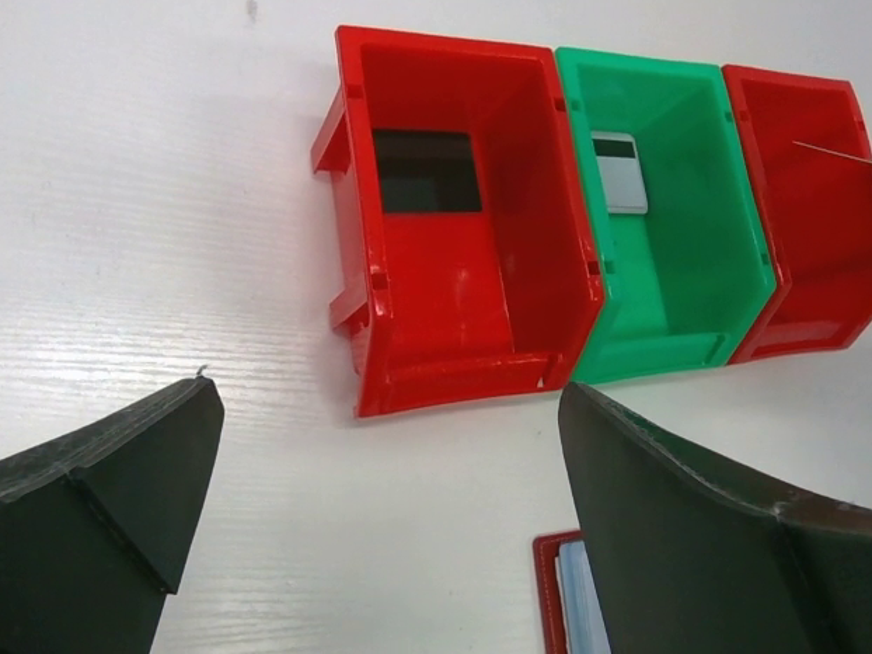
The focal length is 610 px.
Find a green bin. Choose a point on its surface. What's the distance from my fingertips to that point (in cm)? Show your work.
Where the fingertips would meet: pixel (387, 392), depth: about 14.9 cm
Green bin: pixel (684, 254), depth: about 39.1 cm
Ahead = object depth - fingertip depth = 39.1 - 14.9 = 24.2 cm
Right of the fingertips: about 18.4 cm
Down from the fingertips: about -6.1 cm
Total distance = sqrt(ahead^2 + right^2 + down^2) = sqrt(24.2^2 + 18.4^2 + (-6.1)^2) = 31.0 cm
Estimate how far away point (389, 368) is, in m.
0.277
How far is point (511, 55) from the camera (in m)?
0.312
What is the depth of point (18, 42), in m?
0.303
